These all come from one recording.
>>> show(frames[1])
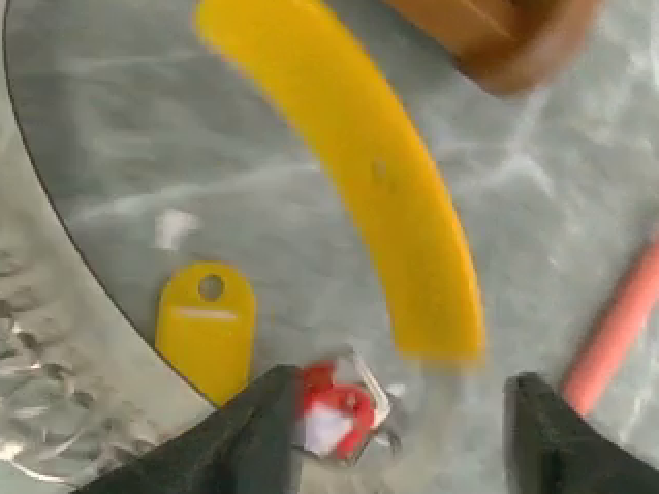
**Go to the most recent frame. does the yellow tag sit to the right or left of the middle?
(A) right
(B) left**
(B)

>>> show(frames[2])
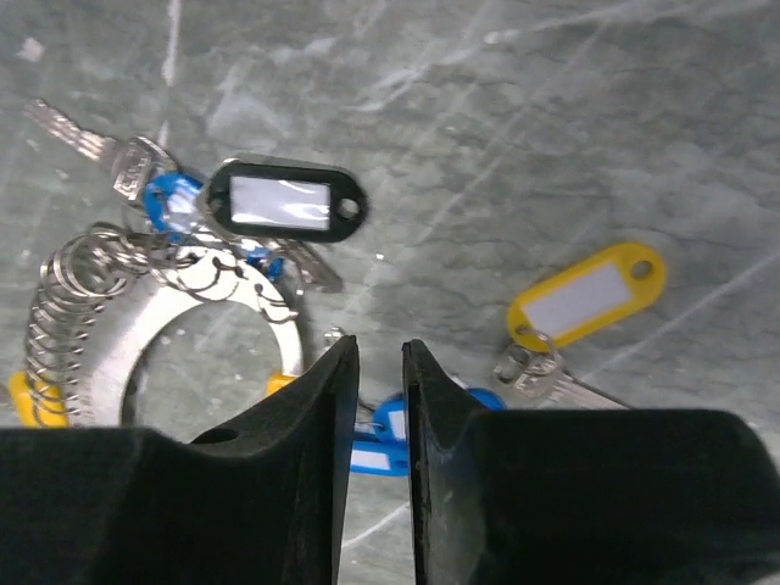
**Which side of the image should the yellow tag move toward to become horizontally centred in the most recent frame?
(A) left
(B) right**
(A)

